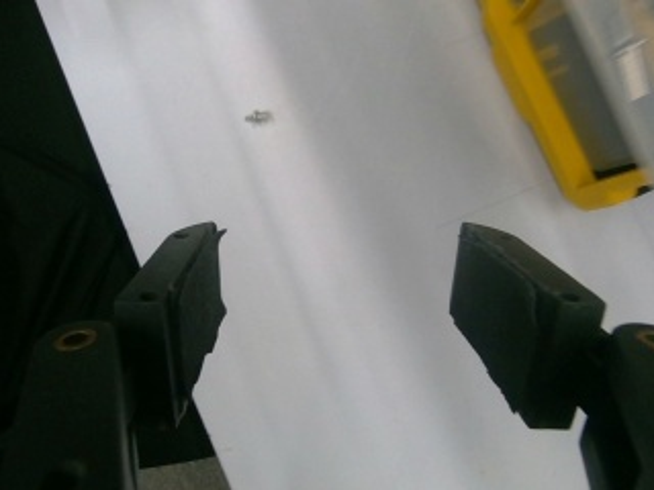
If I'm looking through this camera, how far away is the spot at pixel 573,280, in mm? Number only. 78
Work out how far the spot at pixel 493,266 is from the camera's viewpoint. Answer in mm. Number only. 90
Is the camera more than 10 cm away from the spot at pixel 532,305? No.
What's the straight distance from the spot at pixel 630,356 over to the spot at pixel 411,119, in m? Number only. 0.290
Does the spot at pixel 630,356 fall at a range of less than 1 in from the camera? No.
